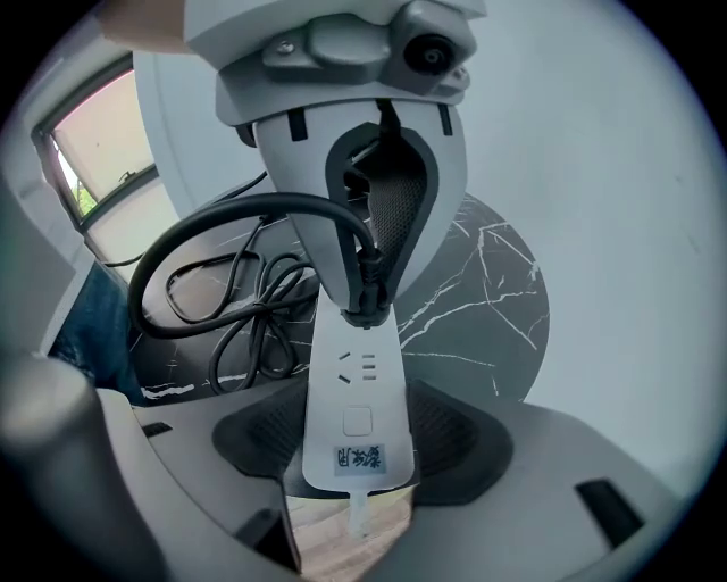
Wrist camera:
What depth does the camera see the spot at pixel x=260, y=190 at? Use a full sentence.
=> In this image, the depth of the spot at pixel x=260, y=190 is roughly 33.4 cm.
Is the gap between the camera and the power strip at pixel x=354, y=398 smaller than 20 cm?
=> Yes
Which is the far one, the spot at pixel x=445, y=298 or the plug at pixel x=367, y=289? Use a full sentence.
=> Between the spot at pixel x=445, y=298 and the plug at pixel x=367, y=289, the object deeper in the scene is the spot at pixel x=445, y=298.
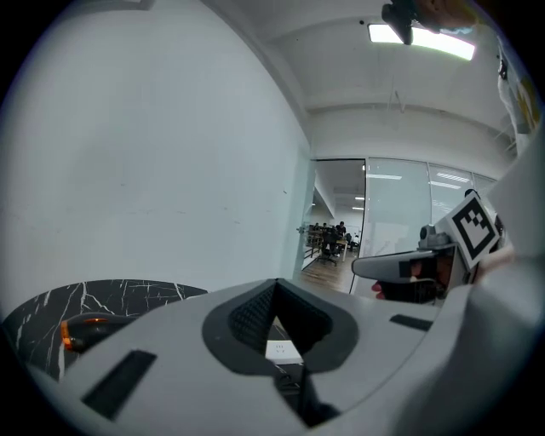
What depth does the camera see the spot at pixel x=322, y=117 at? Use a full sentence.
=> In this image, the depth of the spot at pixel x=322, y=117 is roughly 202.5 cm.
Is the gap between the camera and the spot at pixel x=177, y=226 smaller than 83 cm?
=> Yes
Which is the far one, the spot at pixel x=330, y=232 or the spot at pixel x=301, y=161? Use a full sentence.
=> Between the spot at pixel x=330, y=232 and the spot at pixel x=301, y=161, the object deeper in the scene is the spot at pixel x=330, y=232.
